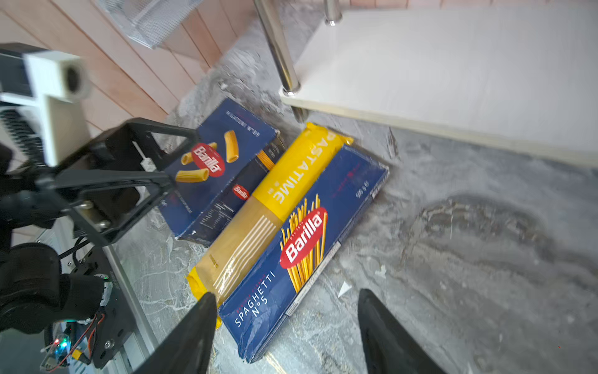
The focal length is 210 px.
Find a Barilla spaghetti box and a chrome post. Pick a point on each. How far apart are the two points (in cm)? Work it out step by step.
Barilla spaghetti box: at (264, 300), depth ≈ 23.8 cm
Chrome post: at (271, 24), depth ≈ 25.0 cm
Gap across the image ≈ 30.4 cm
Depth gap = 25.0 - 23.8 = 1.2 cm
Total distance = √(gap across the image² + depth gap²) = √(30.4² + 1.2²) = 30.4 cm
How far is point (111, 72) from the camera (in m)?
0.49
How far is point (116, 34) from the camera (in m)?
0.47
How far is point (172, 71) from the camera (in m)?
0.57
